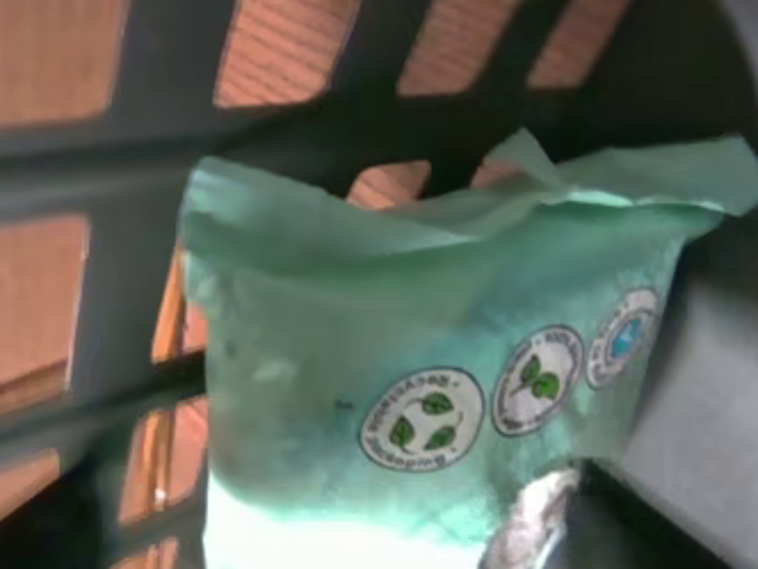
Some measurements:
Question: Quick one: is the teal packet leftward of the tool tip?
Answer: No

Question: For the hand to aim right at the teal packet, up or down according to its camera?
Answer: Up

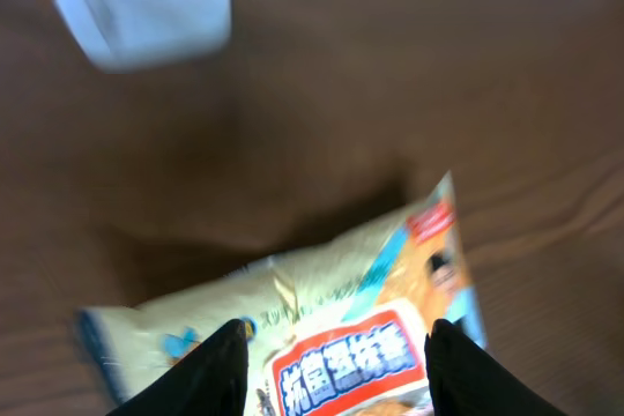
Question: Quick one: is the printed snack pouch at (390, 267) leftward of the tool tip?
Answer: No

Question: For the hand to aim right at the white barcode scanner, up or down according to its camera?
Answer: Up

